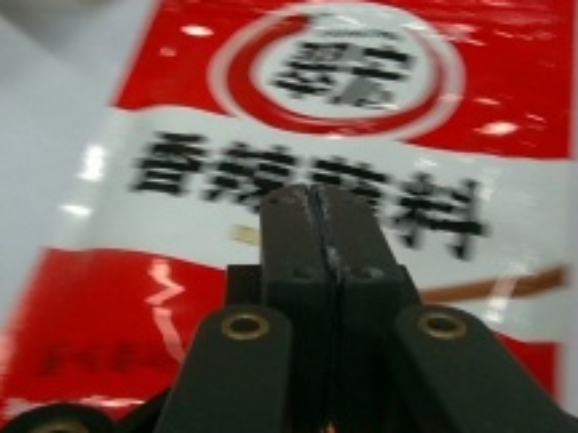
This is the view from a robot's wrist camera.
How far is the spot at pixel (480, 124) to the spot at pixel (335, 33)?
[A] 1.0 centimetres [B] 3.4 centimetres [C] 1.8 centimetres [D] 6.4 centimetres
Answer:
[D]
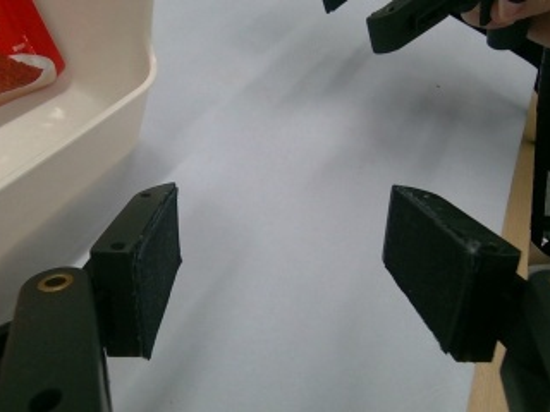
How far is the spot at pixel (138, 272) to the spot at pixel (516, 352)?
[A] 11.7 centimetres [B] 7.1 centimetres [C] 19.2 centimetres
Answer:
[B]
